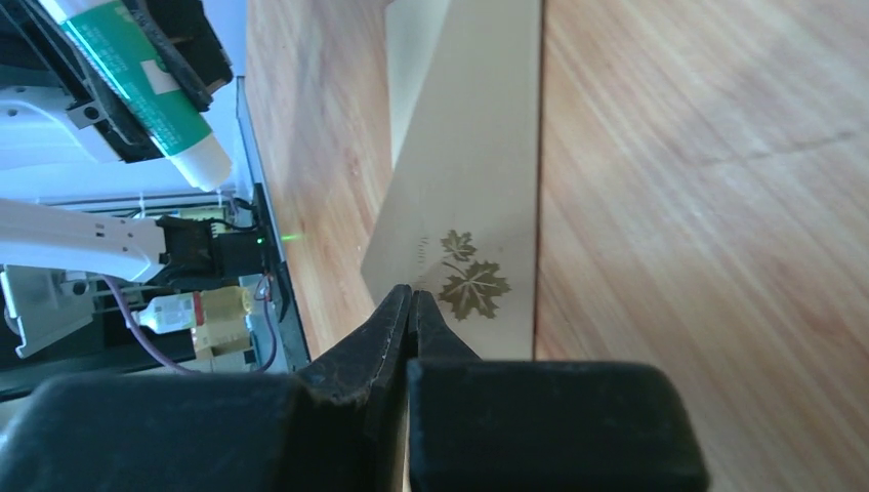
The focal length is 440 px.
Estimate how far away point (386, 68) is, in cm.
23.2
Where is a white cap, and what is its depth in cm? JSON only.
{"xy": [203, 163], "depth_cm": 16.2}
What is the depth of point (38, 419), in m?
0.031
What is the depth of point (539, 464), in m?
0.029
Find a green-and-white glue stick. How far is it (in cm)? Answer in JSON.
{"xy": [97, 23], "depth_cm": 13.4}
